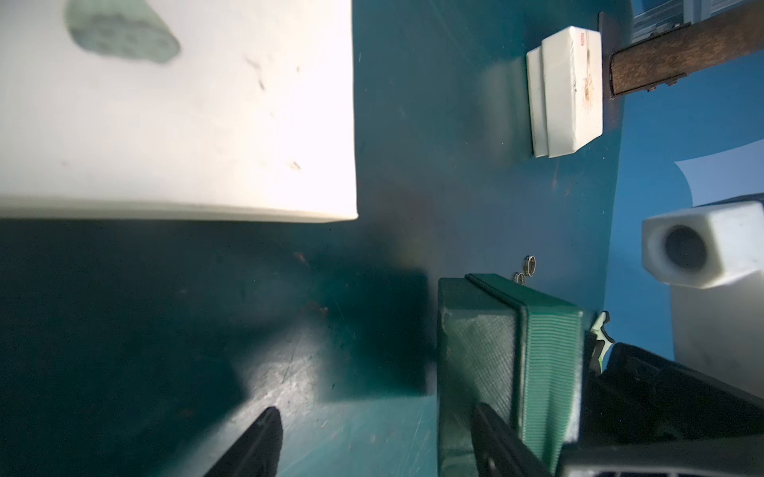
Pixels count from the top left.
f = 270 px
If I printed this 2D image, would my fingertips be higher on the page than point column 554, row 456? Yep.
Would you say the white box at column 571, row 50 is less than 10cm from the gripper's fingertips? Nope.
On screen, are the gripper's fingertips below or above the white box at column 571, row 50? Below.
